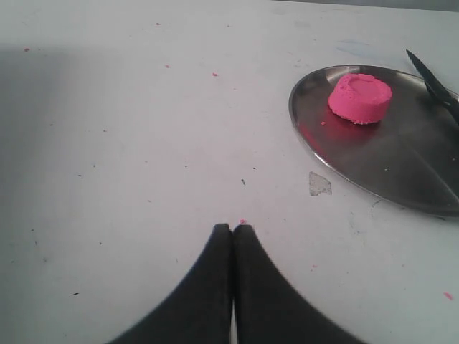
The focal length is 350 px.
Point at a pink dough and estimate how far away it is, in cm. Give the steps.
Location: (359, 99)
Endpoints: (335, 86), (386, 111)
Apparent span = √((386 - 335)² + (111 - 86)²) = 57 px
Real span ≈ 6.4 cm
Depth = focal length · real span / apparent span = 350 · 6.4 / 57 = 39.3 cm
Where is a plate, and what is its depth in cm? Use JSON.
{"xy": [402, 158], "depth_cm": 37.7}
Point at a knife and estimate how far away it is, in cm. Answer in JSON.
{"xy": [435, 89], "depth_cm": 47.6}
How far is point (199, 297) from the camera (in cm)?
7.5
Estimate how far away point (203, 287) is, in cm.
7.9
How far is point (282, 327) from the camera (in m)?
0.063
